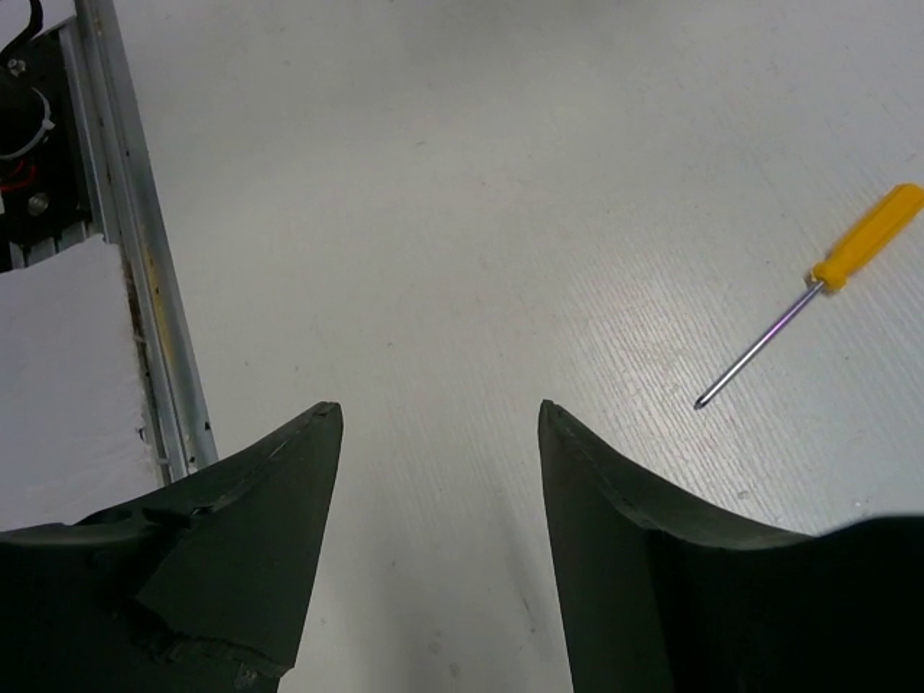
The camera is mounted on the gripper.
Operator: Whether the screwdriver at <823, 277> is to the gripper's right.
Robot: Yes.
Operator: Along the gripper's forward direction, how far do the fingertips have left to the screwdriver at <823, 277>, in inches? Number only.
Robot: 5.6
